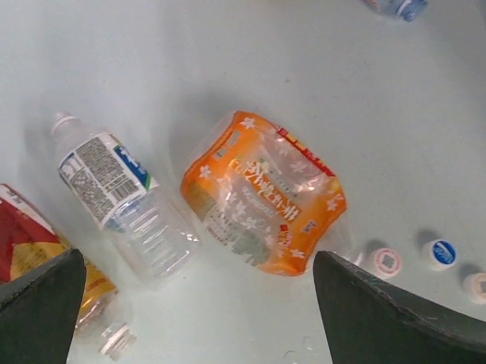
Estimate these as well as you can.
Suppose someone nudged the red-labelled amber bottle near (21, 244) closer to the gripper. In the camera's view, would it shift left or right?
Right.
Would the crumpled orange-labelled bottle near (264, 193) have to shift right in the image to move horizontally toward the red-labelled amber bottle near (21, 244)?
No.
